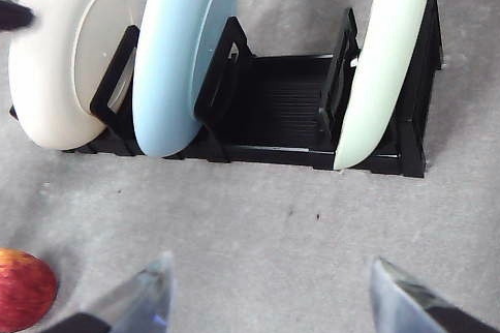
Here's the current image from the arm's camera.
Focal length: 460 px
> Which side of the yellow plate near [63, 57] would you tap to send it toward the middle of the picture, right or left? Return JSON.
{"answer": "left"}
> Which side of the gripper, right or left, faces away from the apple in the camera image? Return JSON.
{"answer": "right"}
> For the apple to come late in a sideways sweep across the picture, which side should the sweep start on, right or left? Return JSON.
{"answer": "right"}
